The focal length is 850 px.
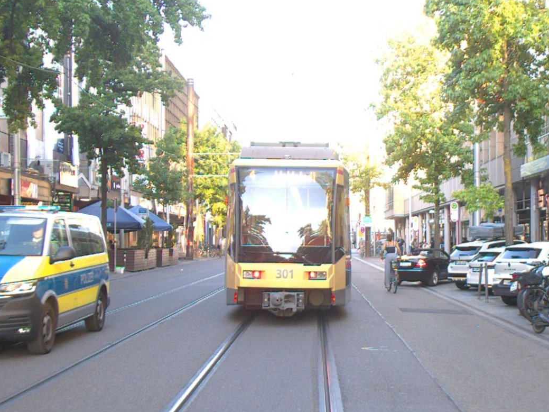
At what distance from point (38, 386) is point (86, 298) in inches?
171

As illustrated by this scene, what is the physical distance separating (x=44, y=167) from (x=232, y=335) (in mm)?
29367

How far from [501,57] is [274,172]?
33.7 feet

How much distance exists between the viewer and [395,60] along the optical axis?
40445 mm

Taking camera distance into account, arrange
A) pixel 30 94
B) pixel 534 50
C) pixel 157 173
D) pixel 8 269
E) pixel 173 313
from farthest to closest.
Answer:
1. pixel 157 173
2. pixel 30 94
3. pixel 534 50
4. pixel 173 313
5. pixel 8 269

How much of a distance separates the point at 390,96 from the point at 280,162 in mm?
23738

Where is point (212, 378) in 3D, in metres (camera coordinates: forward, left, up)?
(9.73, 0.70, -1.87)

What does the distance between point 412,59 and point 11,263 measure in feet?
93.1

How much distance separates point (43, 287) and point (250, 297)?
5.24 m

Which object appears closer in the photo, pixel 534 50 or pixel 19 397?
pixel 19 397

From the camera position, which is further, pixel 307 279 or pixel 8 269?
pixel 307 279

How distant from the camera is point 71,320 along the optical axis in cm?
1316

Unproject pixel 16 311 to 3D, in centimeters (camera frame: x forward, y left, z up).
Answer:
(1152, 339, -133)

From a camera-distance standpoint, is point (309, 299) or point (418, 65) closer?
point (309, 299)

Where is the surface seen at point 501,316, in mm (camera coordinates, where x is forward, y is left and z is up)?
(18869, -5118, -2369)

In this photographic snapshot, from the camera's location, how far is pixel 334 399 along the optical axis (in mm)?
8436

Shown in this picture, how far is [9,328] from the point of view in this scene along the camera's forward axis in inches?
452

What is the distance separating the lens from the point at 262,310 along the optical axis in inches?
699

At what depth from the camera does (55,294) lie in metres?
12.2

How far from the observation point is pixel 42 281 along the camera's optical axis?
11.9 m

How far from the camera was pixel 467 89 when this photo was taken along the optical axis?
22.7m

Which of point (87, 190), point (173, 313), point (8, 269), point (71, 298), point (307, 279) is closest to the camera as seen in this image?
point (8, 269)

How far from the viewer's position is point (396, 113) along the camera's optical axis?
39.4 m
